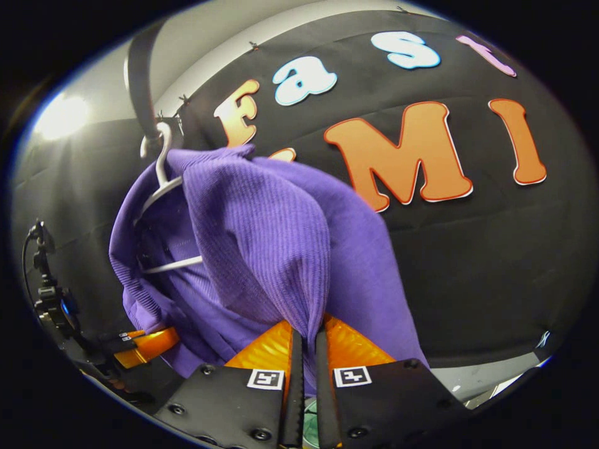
(1) How far into the scene is point (314,269), counting from the camera (cm)?
Solution: The z-distance from the camera to point (314,269) is 10.5 centimeters.
(2) Which is closest to the camera between point (322,245) and point (368,191)?
Solution: Of point (322,245) and point (368,191), the lower depth value goes to point (322,245).
(3) Which of these is closer to the viewer: point (347,115) or point (322,242)?
Solution: From the camera's viewpoint, the closer of point (347,115) and point (322,242) is point (322,242).
(4) Does the camera see point (227,335) from a shorter distance than point (273,319)? Write 1 for yes and 0 for no.
Solution: 0
